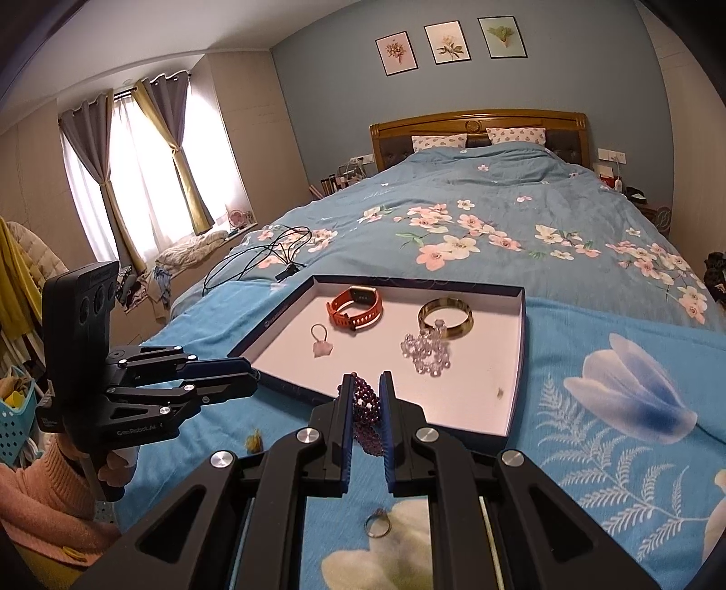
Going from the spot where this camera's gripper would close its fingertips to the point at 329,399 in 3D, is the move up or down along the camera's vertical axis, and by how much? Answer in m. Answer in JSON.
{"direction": "down", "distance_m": 0.033}

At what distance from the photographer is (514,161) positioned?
133.1cm

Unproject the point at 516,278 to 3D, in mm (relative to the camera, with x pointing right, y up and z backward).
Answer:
(274, 65, -449)

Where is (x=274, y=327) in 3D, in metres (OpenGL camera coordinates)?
(-0.119, -0.017, -0.357)

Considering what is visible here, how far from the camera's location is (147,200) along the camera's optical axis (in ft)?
5.660

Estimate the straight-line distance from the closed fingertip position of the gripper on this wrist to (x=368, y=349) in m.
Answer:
0.169

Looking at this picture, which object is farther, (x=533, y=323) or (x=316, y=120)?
(x=316, y=120)

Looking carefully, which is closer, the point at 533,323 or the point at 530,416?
the point at 530,416

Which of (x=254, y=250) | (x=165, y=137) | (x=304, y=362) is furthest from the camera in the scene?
(x=165, y=137)

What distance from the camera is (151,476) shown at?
197 mm

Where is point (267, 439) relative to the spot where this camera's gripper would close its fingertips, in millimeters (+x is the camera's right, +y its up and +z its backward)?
(-91, -79, -100)

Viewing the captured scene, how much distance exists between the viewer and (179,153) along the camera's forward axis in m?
1.794

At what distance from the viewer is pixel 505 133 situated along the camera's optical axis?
1435 mm

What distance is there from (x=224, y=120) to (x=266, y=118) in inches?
19.53

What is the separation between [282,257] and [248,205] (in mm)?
1808

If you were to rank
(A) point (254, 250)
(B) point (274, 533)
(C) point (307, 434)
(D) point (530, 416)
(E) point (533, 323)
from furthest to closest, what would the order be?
(A) point (254, 250) → (E) point (533, 323) → (D) point (530, 416) → (C) point (307, 434) → (B) point (274, 533)

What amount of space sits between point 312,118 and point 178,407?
9.838ft

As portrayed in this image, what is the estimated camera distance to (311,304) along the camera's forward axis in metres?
0.405

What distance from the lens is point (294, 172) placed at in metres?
2.635

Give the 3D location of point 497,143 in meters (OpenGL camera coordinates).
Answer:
(0.920, 1.182, -1.504)

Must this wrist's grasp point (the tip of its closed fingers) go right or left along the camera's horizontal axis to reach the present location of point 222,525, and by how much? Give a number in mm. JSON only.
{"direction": "left", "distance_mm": 34}

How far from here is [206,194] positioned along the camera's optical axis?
2160 mm

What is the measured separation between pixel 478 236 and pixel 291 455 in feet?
2.193

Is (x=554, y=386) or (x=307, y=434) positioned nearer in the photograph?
(x=307, y=434)

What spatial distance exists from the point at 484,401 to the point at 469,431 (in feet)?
0.190

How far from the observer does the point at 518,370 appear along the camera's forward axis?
20.2 centimetres

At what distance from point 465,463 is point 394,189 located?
47.11 inches
